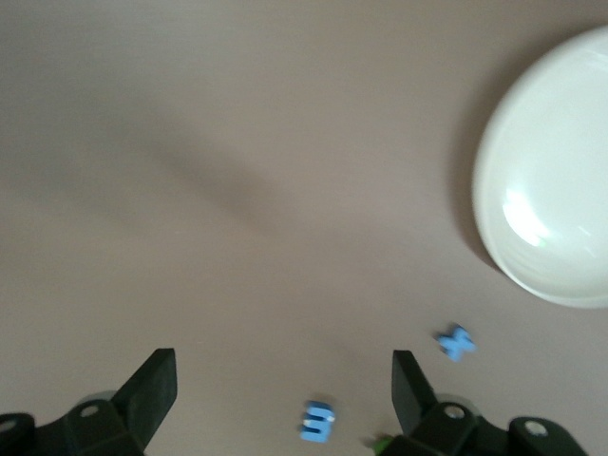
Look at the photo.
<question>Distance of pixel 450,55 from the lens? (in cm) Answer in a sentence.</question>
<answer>The camera sees pixel 450,55 at a depth of 25.9cm.</answer>
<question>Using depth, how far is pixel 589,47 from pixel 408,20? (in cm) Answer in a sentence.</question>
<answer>The 3D distance between pixel 589,47 and pixel 408,20 comes to 12.0cm.</answer>
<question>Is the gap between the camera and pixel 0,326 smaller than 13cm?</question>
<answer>No.</answer>
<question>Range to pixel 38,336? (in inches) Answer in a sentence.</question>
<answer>The distance from the camera to pixel 38,336 is 11.8in.</answer>
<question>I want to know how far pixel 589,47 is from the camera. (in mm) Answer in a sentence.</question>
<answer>In this image, the depth of pixel 589,47 is roughly 242mm.</answer>
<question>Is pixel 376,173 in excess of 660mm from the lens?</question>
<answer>No.</answer>
